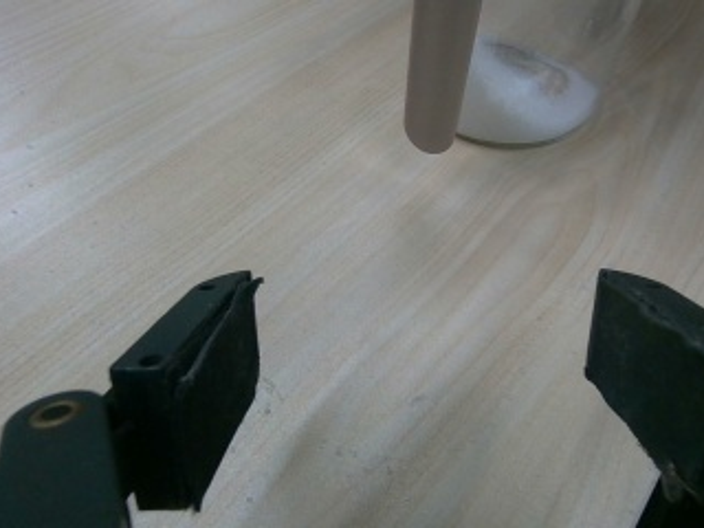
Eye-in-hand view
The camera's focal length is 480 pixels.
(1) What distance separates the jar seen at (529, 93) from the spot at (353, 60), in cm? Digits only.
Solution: 8.0
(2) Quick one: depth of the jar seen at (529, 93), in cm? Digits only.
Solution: 19.9
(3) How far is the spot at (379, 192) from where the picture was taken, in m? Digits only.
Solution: 0.170
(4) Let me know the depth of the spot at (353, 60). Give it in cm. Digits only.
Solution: 21.7
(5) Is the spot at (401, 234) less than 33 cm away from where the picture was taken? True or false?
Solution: true
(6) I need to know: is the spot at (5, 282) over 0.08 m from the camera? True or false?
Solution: true
